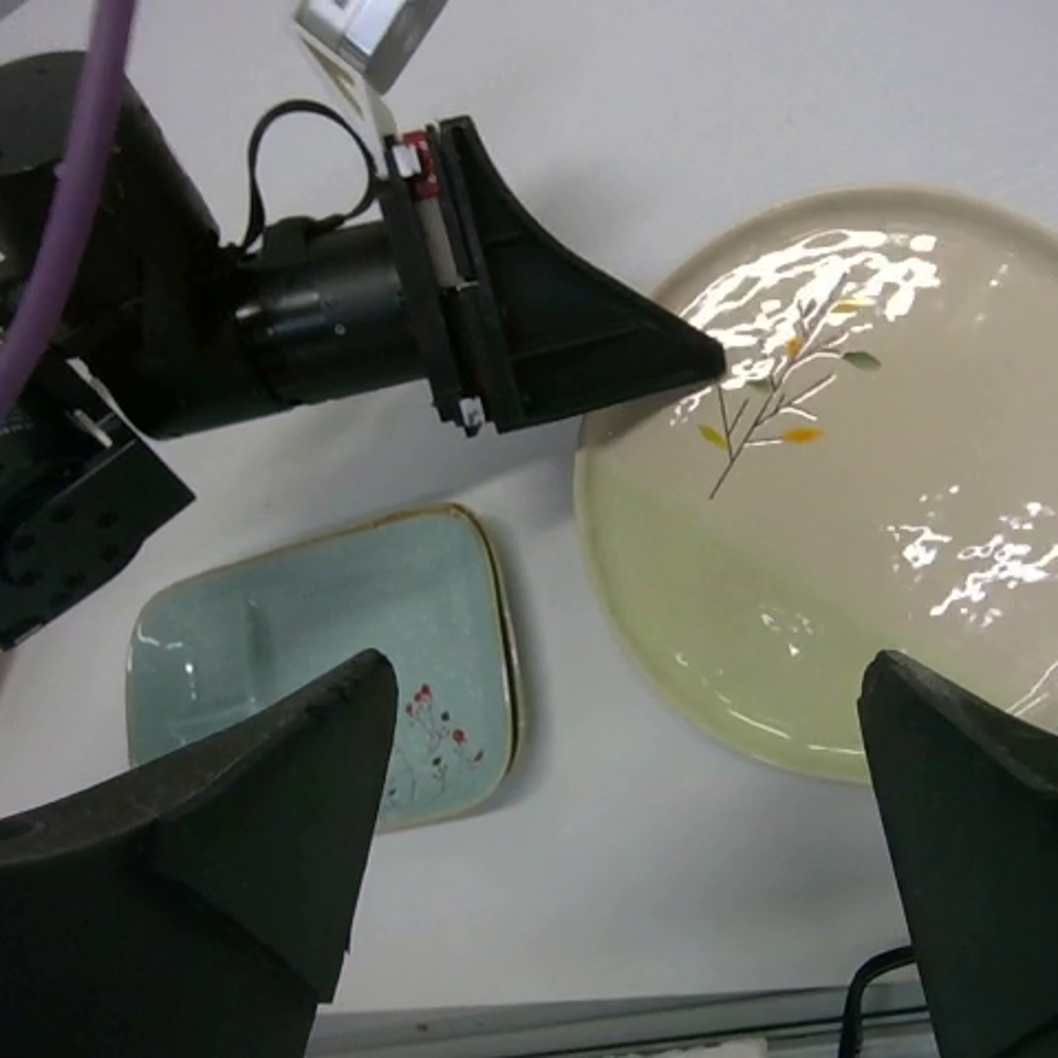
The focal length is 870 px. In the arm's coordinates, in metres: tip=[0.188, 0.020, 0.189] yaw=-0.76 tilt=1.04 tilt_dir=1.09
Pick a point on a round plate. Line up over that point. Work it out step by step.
Round plate: at (937, 461)
Going straight down, the gripper lands at: (854, 660)
Error right in the image ≈ 0.034 m
Error up in the image ≈ 0.073 m
Image right, in the arm's axes = (cos(yaw), sin(yaw)) = (cos(-0.76), sin(-0.76)) = (0.725, -0.689)
Image up, in the arm's axes = (-sin(yaw), cos(yaw)) = (0.689, 0.725)
Move = error right * image right + error up * image up = 0.034 * (0.725, -0.689) + 0.073 * (0.689, 0.725) = (0.075, 0.029) m
Goal = tip + move = (0.188, 0.020) + (0.075, 0.029) = (0.263, 0.049) m
Distance to move = sqrt(0.075^2 + 0.029^2) = 0.080 m
Lined up before moving (within 0.02 m)? 0.080 >= 0.02, so no
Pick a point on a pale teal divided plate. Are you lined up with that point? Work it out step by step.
Pale teal divided plate: at (402, 585)
Going straight down, the gripper lands at: (854, 660)
Error right in the image ≈ -0.199 m
Error up in the image ≈ 0.035 m
Image right, in the arm's axes = (cos(yaw), sin(yaw)) = (cos(-0.76), sin(-0.76)) = (0.725, -0.689)
Image up, in the arm's axes = (-sin(yaw), cos(yaw)) = (0.689, 0.725)
Move = error right * image right + error up * image up = -0.199 * (0.725, -0.689) + 0.035 * (0.689, 0.725) = (-0.120, 0.162) m
Goal = tip + move = (0.188, 0.020) + (-0.120, 0.162) = (0.068, 0.182) m
Distance to move = sqrt((-0.120)^2 + 0.162^2) = 0.202 m
Lined up (within 0.02 m)? 0.202 >= 0.02, so no
